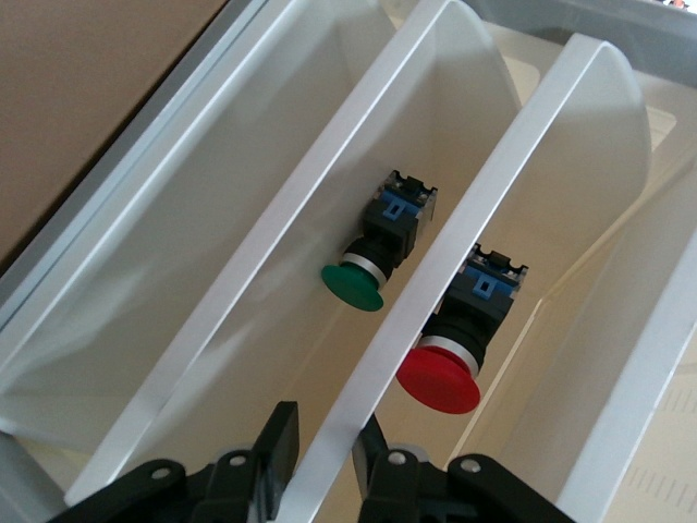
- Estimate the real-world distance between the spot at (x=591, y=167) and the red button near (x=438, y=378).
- Roughly 135 mm in a straight line.
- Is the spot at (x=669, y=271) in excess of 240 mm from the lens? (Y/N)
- N
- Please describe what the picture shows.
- The picture shows black gripper fingers near a pale container divided by white partitions, with a green push button and a red push button lying in separate compartments.
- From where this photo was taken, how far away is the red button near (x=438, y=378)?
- Its depth is about 189 mm.
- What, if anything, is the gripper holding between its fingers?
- The gripper is not holding anything.
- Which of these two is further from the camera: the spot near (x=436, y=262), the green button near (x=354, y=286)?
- The green button, it's more distant.
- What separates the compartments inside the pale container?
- White partitions
